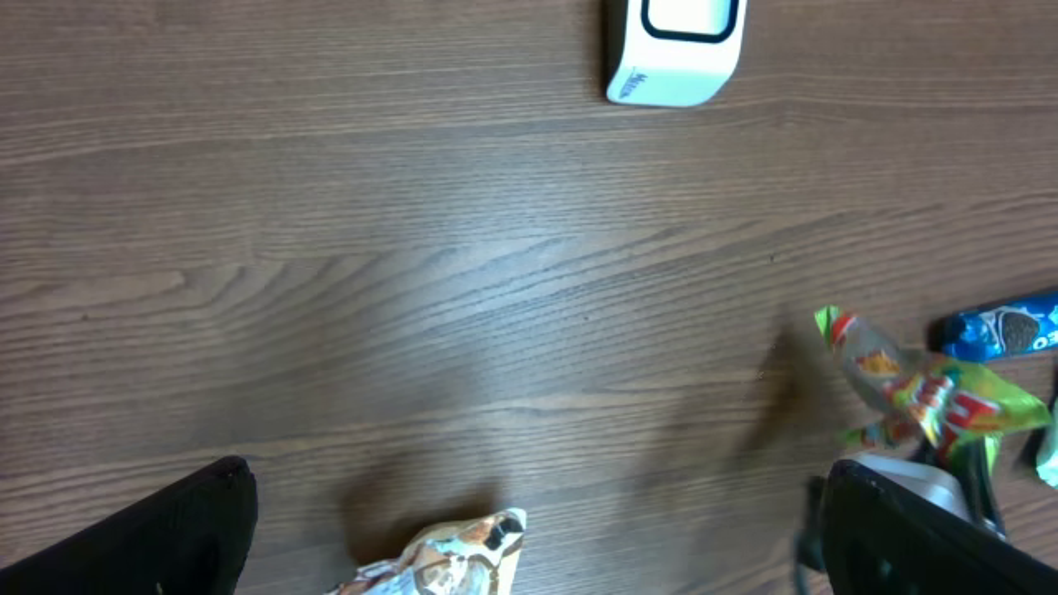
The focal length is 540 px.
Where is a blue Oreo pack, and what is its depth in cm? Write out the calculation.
Pixel: (1012, 329)
Endpoints: (996, 306), (1006, 356)
Size in the image = √((1006 − 996)² + (356 − 306)²) = 51 px
Real size ≈ 4.7 cm
Depth = focal length × real size / size in the image = 540 × 4.7 / 51 = 49.8 cm
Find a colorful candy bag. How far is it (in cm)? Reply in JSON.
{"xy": [946, 402], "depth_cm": 32.5}
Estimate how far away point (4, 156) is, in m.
0.35
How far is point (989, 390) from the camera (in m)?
0.32
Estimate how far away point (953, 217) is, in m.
0.50
